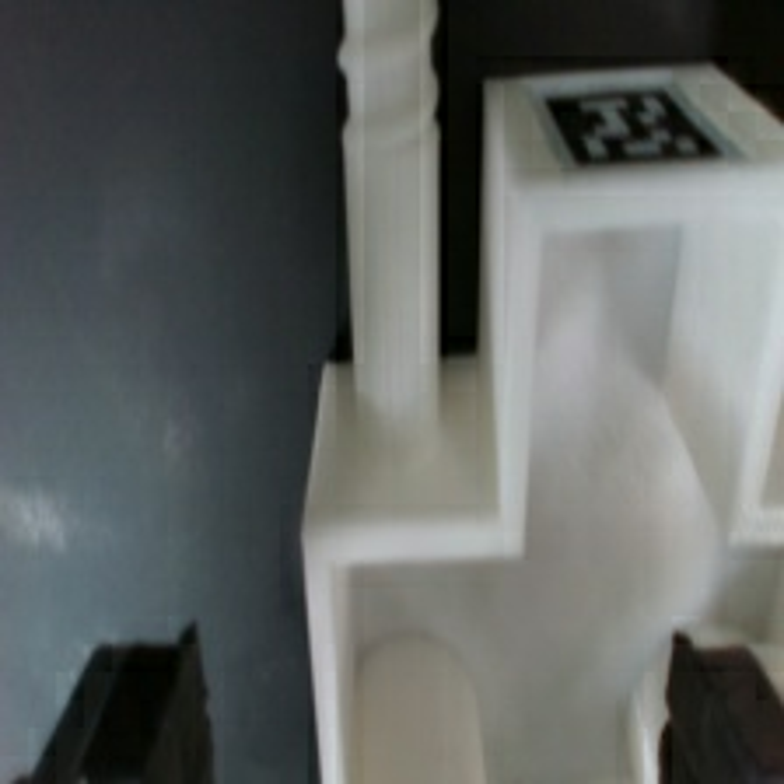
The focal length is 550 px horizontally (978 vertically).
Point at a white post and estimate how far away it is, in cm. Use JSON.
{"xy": [390, 141], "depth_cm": 8.4}
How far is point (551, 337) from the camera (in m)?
0.112
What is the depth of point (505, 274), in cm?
8.2
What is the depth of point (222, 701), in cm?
14.3
